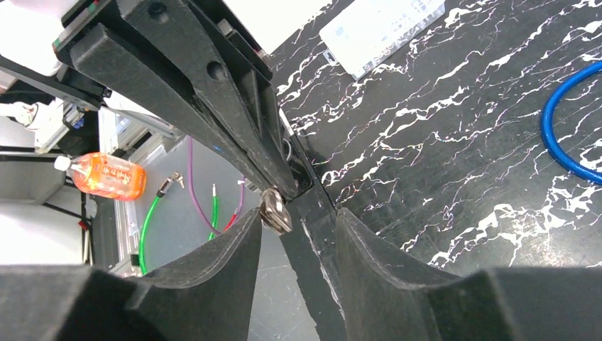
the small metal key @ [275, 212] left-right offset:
left by 1.2 centimetres
